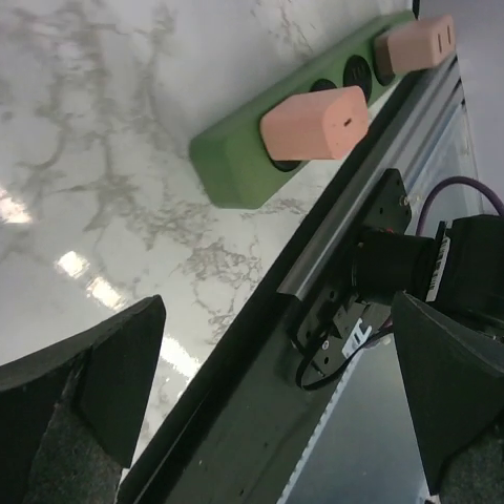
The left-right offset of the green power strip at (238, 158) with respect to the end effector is 2.1 centimeters to the left.
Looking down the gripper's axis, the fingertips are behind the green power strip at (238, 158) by 9.8 centimeters.
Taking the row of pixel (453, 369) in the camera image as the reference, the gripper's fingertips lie above it.
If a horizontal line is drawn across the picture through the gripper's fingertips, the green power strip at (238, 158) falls above it.
